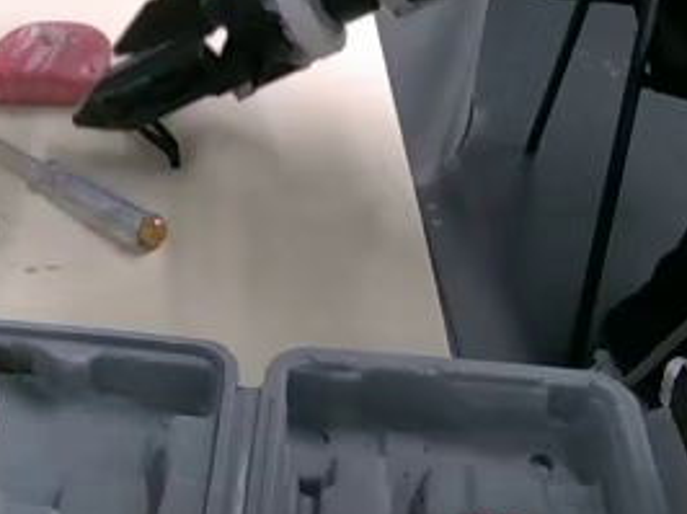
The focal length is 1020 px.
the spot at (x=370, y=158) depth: 18 in
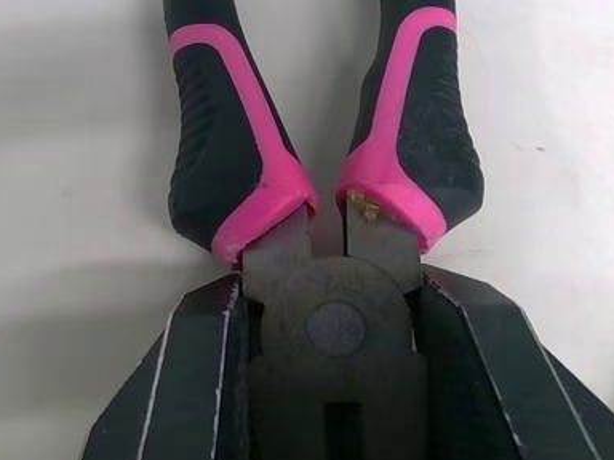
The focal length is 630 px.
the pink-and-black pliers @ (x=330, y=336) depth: 3 in
